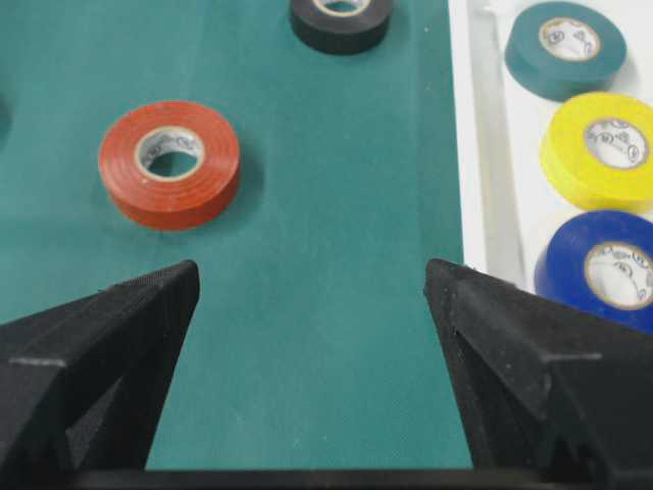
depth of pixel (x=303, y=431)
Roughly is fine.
About 30 cm from the camera.
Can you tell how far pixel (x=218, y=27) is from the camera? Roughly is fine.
The depth is 42 cm.
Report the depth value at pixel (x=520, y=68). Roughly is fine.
Its depth is about 40 cm.
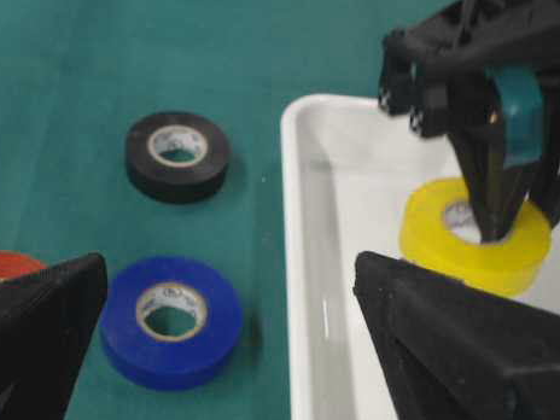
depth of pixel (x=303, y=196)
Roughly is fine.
About 45 cm from the camera.
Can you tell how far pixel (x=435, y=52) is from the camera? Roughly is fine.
The depth is 32 cm.
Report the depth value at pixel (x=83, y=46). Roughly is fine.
Its depth is about 56 cm.
